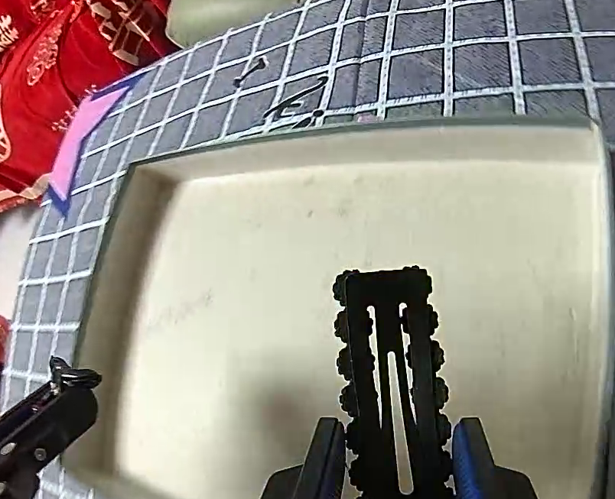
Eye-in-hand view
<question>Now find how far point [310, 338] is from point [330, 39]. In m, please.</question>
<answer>roughly 0.212 metres</answer>
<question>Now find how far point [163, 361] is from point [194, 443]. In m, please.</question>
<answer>roughly 0.056 metres</answer>
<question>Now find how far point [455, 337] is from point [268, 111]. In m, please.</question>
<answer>roughly 0.198 metres</answer>
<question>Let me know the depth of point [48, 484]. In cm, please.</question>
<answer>roughly 30.2 centimetres</answer>
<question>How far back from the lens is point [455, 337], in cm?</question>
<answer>roughly 19.4 centimetres</answer>
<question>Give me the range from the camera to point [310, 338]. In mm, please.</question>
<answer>roughly 227 millimetres</answer>
